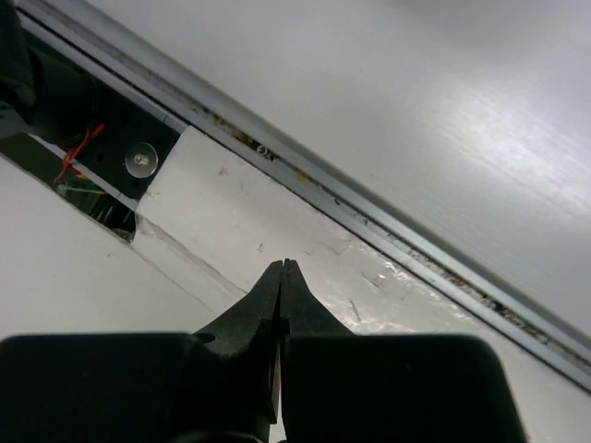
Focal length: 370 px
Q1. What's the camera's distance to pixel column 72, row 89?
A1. Approx. 28.1 cm.

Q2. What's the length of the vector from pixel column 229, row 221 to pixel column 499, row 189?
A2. Approx. 21.0 cm.

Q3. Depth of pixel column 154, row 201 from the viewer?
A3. Approx. 31.2 cm.

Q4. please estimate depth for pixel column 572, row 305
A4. Approx. 26.3 cm.

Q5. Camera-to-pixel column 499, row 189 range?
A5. Approx. 26.9 cm.

